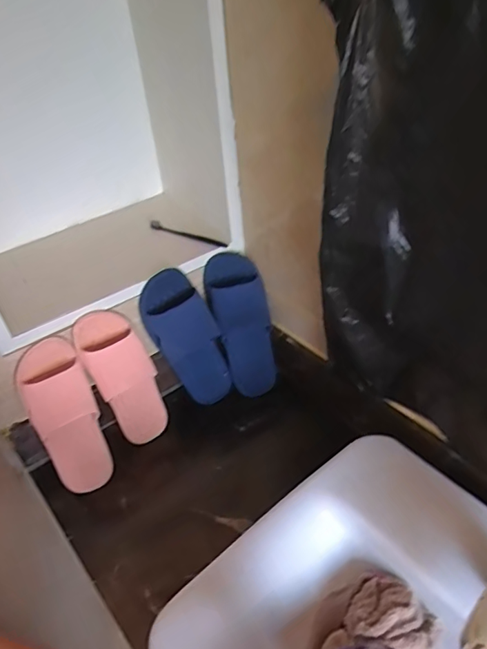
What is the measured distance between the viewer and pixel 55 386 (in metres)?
0.783

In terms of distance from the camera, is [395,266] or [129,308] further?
[129,308]

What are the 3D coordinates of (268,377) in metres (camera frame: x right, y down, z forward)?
(0.048, 0.100, 0.941)

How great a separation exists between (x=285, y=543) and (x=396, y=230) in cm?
42.9

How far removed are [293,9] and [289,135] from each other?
188 mm

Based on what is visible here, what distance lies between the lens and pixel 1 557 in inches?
35.34

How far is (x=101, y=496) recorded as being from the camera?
837 mm

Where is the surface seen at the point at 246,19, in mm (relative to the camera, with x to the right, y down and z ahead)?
(4, -380, 618)

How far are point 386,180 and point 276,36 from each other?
0.253 meters

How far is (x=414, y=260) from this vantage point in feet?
1.913

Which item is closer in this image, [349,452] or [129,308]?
[349,452]

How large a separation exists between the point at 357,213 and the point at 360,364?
0.273 meters

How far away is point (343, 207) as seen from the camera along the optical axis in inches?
22.69

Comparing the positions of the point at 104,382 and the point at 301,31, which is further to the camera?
the point at 104,382

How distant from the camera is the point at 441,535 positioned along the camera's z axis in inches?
26.11

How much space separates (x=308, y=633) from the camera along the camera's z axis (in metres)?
0.639

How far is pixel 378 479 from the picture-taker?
70.3 centimetres

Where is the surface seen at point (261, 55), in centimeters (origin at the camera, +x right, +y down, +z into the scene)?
(2.4, -35.8, 66.0)

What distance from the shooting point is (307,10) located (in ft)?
2.024

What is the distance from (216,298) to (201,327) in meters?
0.059

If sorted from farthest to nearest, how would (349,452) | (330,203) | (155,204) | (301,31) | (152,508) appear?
(155,204) > (152,508) > (349,452) > (301,31) > (330,203)

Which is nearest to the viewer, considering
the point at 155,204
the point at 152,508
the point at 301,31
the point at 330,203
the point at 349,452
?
the point at 330,203

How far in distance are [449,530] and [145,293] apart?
567mm
